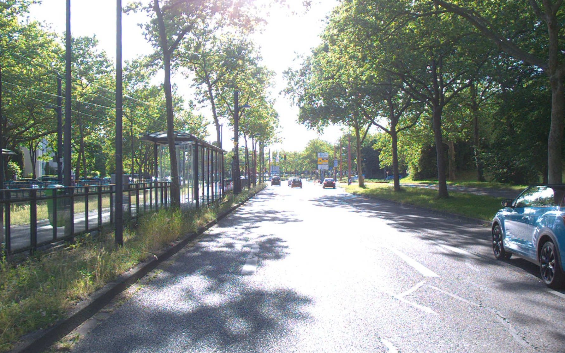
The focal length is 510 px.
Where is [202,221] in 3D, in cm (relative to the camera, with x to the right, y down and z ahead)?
(-226, 122, 1440)

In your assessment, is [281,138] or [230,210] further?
[281,138]

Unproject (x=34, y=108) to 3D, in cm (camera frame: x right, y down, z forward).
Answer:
(-2098, -552, 4320)

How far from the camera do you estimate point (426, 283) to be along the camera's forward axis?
740 cm

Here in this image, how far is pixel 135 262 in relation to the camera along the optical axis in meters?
7.82

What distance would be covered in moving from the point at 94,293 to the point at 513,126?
42151 mm

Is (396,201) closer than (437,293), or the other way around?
(437,293)

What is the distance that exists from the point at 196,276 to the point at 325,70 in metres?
24.8

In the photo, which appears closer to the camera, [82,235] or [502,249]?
[82,235]

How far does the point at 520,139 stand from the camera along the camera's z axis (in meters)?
34.8

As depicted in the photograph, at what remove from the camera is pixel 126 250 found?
864cm

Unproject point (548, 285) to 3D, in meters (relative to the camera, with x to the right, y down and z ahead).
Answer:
(3.85, 1.51, 7.37)

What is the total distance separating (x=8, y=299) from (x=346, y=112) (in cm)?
4969

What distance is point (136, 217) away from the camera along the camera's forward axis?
1269 cm

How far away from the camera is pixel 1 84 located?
7.28 meters

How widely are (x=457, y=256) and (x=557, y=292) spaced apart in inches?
122

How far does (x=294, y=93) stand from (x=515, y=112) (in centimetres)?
2874

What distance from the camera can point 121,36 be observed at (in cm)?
926

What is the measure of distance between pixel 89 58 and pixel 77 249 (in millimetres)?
34667

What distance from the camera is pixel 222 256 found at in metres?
9.57

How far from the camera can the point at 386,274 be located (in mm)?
8116

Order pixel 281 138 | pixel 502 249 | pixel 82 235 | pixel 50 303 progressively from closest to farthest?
pixel 50 303 → pixel 82 235 → pixel 502 249 → pixel 281 138

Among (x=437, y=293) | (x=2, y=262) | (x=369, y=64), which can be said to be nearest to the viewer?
(x=2, y=262)
